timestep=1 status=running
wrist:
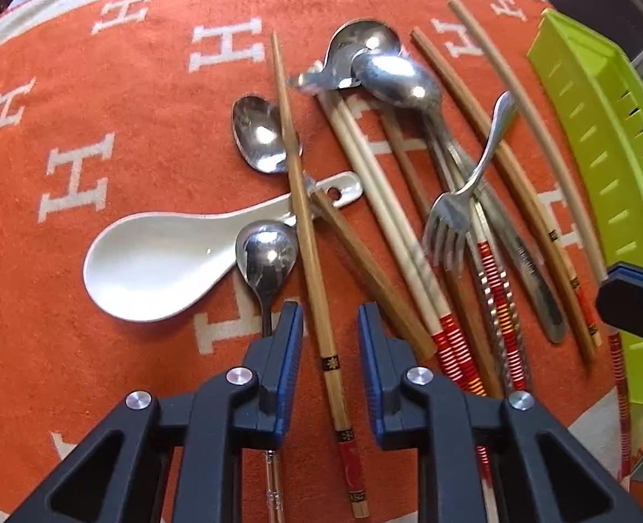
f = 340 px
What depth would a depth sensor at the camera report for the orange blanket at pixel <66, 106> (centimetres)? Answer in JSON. {"estimate_cm": 14.9}
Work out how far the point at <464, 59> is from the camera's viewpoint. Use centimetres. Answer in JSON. {"estimate_cm": 19.1}
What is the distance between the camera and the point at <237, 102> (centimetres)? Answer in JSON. {"estimate_cm": 14.9}
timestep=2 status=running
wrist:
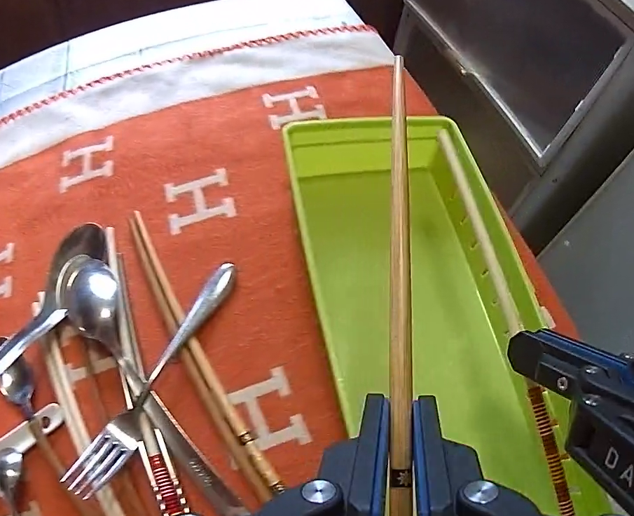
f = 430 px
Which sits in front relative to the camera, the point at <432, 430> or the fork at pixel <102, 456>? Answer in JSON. {"estimate": "point at <432, 430>"}
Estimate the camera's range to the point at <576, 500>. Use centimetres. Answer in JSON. {"estimate_cm": 18.0}
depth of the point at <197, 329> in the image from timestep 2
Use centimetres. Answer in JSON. {"estimate_cm": 24.5}
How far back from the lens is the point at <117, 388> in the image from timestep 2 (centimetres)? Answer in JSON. {"estimate_cm": 22.4}
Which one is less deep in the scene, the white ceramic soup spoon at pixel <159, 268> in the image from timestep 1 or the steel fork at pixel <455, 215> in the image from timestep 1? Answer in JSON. {"estimate": "white ceramic soup spoon"}
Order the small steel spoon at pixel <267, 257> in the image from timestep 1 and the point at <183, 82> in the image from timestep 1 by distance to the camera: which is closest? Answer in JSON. {"estimate": "small steel spoon at pixel <267, 257> in the image from timestep 1"}
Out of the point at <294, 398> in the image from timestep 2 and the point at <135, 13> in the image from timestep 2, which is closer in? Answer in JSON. {"estimate": "point at <294, 398> in the image from timestep 2"}
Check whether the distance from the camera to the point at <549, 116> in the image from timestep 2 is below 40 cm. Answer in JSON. {"estimate": false}
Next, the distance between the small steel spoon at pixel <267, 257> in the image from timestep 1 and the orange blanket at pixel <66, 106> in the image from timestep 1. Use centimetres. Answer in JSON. {"estimate_cm": 16.6}
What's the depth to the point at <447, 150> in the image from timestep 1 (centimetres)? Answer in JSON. {"estimate_cm": 16.1}
